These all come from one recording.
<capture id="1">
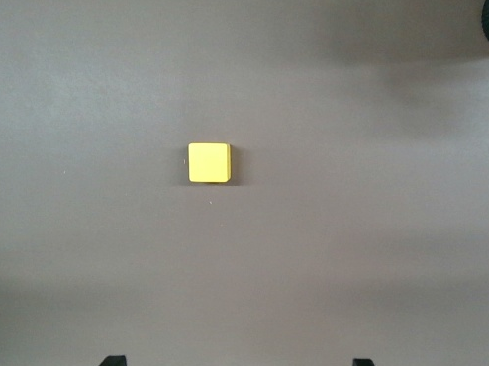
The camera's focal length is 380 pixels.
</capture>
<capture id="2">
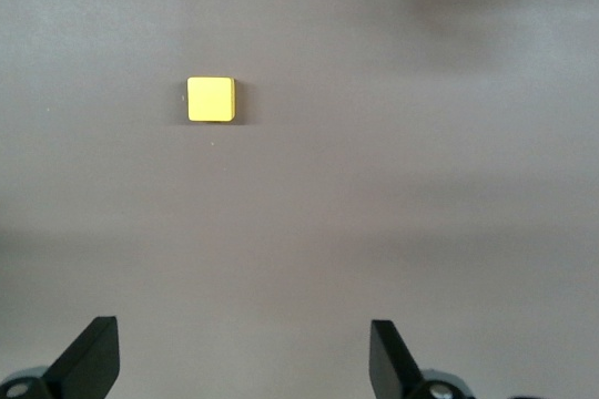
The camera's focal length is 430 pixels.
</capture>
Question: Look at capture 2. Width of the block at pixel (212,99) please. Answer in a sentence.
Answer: It's about 0.06 m across.

